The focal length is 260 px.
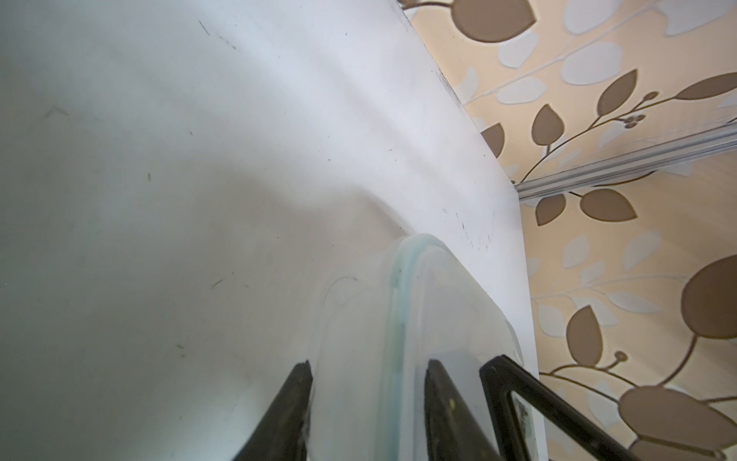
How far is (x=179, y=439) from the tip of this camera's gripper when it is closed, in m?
0.079

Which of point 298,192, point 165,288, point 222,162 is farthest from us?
point 298,192

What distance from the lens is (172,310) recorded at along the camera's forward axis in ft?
0.347

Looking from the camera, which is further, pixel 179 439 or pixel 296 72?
pixel 296 72

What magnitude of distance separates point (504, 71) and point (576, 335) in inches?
19.52

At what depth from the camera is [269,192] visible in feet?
0.478

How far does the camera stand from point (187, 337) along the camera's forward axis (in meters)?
0.108

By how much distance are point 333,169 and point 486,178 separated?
1.195 feet

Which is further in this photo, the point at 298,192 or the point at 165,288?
the point at 298,192

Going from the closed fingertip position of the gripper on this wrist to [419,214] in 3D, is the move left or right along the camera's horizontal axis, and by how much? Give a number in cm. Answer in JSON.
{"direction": "right", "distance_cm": 5.3}

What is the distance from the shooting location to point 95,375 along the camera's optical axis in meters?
0.087

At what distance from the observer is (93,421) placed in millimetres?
85

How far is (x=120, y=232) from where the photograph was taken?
98 mm

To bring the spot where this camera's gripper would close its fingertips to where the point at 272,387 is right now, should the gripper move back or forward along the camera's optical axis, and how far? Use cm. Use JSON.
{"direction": "forward", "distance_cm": 3.4}

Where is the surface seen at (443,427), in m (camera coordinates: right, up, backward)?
(0.021, -0.052, -0.072)

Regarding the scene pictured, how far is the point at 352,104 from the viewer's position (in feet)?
0.708

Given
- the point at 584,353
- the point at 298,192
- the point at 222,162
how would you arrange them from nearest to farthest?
the point at 222,162, the point at 298,192, the point at 584,353

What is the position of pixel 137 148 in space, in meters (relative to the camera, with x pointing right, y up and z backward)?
(-0.096, 0.032, -0.106)

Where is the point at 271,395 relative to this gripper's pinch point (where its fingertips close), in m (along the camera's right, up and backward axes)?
(-0.048, -0.027, -0.033)

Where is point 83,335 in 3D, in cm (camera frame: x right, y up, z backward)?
(-9.7, -3.3, -8.7)

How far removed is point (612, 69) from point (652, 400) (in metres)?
0.510

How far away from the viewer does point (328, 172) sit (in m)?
0.182

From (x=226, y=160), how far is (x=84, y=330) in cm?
8.3

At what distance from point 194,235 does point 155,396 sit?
60 mm

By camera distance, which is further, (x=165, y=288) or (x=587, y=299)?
(x=587, y=299)

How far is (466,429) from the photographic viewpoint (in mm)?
64

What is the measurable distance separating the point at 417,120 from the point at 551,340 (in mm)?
533
